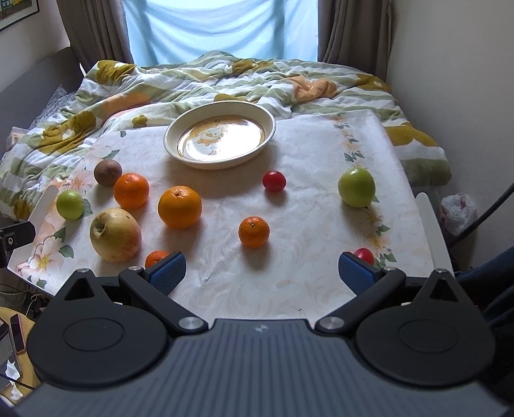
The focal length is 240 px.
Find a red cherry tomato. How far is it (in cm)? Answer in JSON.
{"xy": [274, 181], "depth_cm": 33.0}
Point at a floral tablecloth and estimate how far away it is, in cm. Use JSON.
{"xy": [289, 275], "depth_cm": 26.2}
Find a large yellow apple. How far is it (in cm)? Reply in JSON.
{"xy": [115, 234], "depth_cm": 24.3}
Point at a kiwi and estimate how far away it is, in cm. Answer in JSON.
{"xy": [107, 172], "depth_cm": 34.1}
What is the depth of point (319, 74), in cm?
106.1
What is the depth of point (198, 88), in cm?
91.7
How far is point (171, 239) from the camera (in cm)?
29.7
